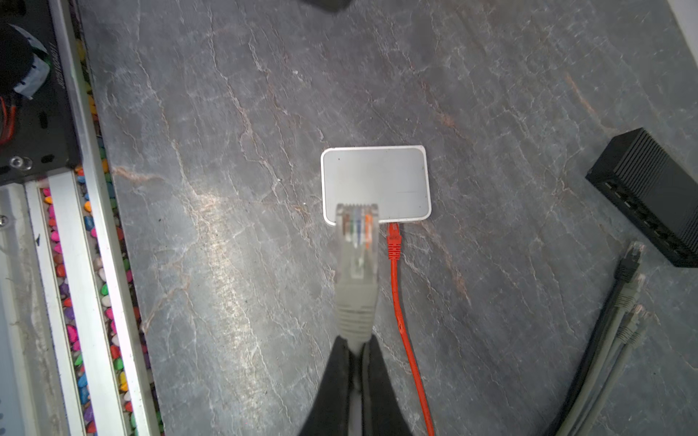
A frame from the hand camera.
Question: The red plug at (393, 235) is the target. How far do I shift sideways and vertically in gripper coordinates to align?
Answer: right: 0.043 meters, then down: 0.041 meters

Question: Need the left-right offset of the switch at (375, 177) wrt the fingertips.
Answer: right: 0.025 meters

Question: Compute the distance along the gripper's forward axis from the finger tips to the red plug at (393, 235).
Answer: 0.141 meters

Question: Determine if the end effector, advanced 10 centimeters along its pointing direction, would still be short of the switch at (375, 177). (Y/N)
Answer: Y

